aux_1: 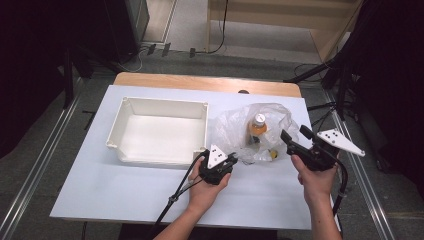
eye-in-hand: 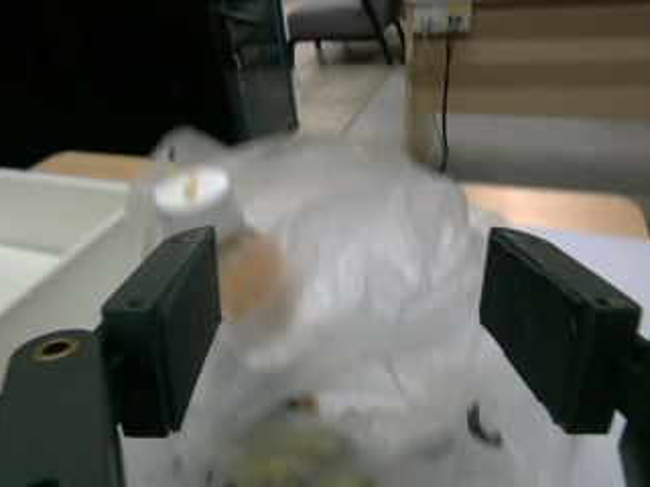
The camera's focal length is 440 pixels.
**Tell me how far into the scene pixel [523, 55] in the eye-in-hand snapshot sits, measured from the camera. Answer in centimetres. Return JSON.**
{"result_cm": 128}

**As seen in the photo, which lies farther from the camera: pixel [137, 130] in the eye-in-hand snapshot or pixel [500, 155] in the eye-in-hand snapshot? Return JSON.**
{"result": "pixel [500, 155] in the eye-in-hand snapshot"}

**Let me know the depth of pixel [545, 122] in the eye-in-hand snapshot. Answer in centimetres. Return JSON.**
{"result_cm": 209}

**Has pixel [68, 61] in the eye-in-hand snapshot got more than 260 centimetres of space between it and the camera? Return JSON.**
{"result": false}

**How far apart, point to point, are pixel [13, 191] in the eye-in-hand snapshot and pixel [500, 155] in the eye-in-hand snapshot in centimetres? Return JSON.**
{"result_cm": 184}

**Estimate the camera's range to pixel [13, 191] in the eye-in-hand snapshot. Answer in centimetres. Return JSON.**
{"result_cm": 42}

